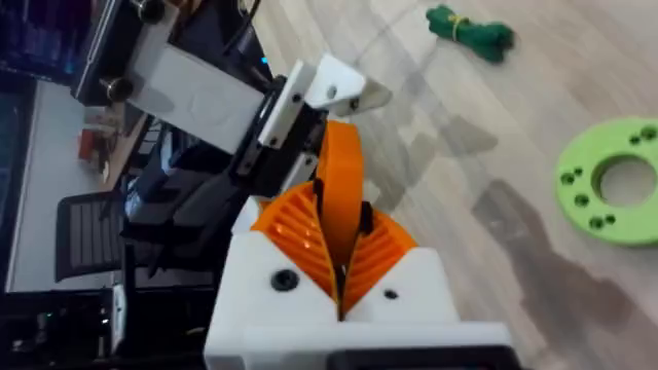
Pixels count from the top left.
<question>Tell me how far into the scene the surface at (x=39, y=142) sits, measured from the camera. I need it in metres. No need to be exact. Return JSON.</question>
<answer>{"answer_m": 2.21}</answer>
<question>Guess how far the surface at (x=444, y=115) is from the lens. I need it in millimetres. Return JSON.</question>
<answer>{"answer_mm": 401}</answer>
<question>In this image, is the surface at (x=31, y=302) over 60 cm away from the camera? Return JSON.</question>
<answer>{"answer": true}</answer>
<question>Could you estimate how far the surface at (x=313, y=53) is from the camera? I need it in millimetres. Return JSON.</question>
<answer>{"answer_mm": 599}</answer>
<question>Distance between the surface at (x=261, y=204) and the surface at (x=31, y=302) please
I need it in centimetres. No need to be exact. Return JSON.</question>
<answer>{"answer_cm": 163}</answer>
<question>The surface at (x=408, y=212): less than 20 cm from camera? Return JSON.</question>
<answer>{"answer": false}</answer>
